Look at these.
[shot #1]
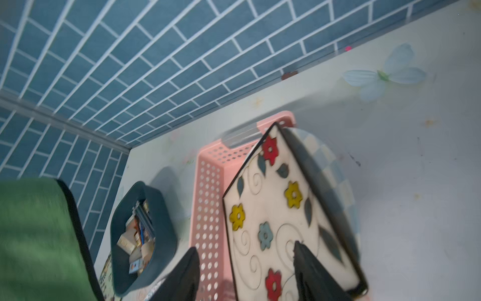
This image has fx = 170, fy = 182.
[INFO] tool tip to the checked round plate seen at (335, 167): 0.139 m.
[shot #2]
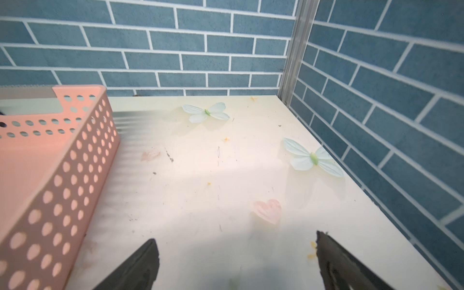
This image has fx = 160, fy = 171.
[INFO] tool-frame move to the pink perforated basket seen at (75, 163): 0.156 m to the left; 0.006 m up; 0.073 m forward.
